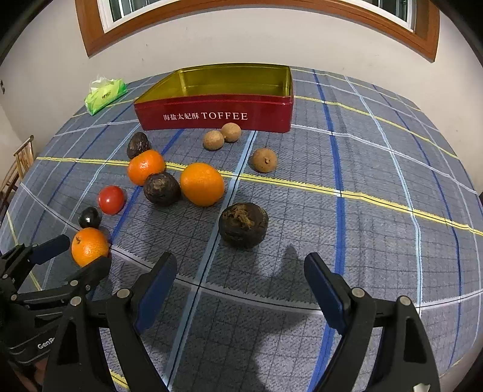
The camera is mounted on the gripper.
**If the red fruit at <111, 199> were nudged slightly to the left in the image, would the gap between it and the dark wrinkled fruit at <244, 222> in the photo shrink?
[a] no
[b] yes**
[a] no

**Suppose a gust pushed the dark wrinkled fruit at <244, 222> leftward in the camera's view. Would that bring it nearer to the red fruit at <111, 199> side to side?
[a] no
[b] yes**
[b] yes

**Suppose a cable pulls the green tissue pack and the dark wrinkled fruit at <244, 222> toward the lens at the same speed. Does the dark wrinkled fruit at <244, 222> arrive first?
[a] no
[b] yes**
[b] yes

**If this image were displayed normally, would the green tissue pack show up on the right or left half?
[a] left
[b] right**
[a] left

